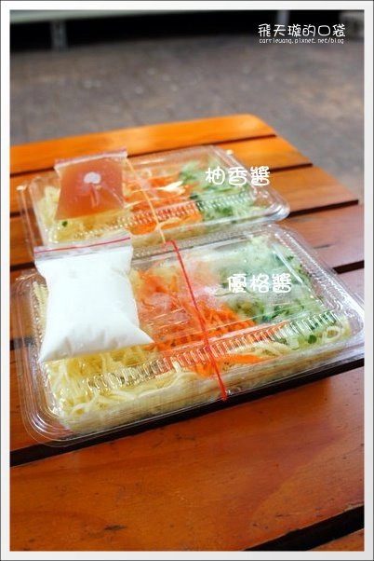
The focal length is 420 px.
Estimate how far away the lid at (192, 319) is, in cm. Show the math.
Edges: (17, 372), (362, 306)
Physical size ≈ 22.6 cm
Size in pixels = √((362 - 17)² + (372 - 306)²) = 351 px
Distance = focal length × physical size / size in pixels = 420 × 22.6 / 351 = 27.0 cm
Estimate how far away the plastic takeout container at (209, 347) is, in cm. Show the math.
Edges: (17, 372), (362, 305)
Physical size ≈ 22.6 cm
Size in pixels = √((362 - 17)² + (372 - 305)²) = 351 px
Distance = focal length × physical size / size in pixels = 420 × 22.6 / 351 = 27.0 cm
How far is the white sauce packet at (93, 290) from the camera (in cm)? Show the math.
Edges: (39, 359), (152, 339)
Physical size ≈ 6.7 cm
Size in pixels = √((152 - 39)² + (359 - 339)²) = 115 px
Distance = focal length × physical size / size in pixels = 420 × 6.7 / 115 = 24.5 cm
